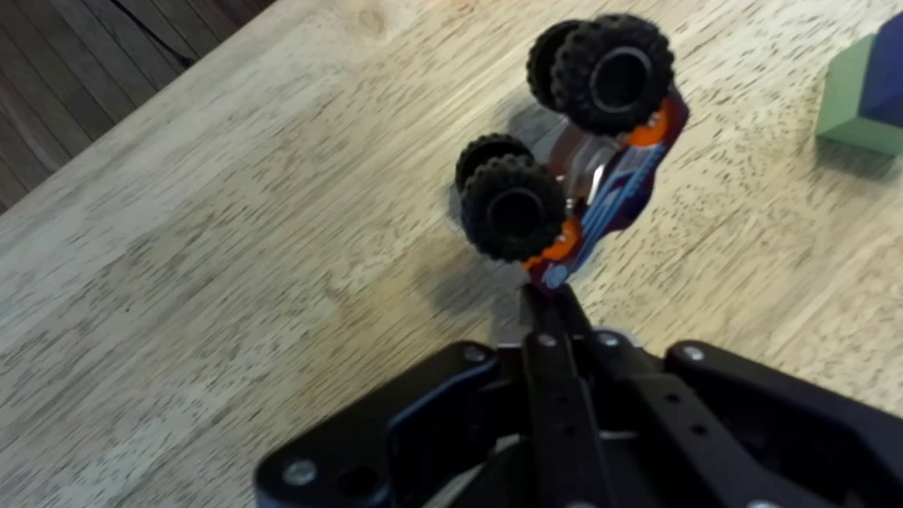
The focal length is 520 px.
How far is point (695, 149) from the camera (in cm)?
19.0
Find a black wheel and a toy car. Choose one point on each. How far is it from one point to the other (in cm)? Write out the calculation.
Black wheel: at (512, 196), depth ≈ 13.2 cm
Toy car: at (540, 209), depth ≈ 13.2 cm
Offset in the image plane ≈ 0.8 cm
Depth offset = 13.2 − 13.2 = 0.0 cm
Distance = √(offset in the image plane² + depth offset²) = √(0.8² + 0.0²) = 0.8 cm
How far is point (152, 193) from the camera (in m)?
0.185
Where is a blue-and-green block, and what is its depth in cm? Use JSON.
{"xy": [857, 121], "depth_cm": 17.5}
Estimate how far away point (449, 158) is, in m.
0.188
